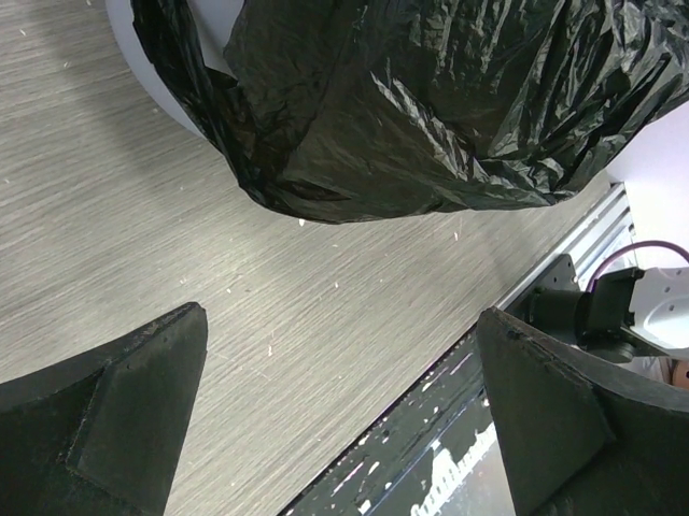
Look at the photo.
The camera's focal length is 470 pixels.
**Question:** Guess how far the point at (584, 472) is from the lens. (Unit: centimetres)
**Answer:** 8.2

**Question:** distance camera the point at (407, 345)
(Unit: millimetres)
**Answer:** 442

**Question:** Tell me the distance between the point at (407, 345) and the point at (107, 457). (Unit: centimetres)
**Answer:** 37.2

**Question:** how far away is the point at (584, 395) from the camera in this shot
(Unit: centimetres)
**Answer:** 8.2

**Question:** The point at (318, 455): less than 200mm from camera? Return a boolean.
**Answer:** false

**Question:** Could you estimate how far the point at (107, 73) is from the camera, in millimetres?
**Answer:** 291

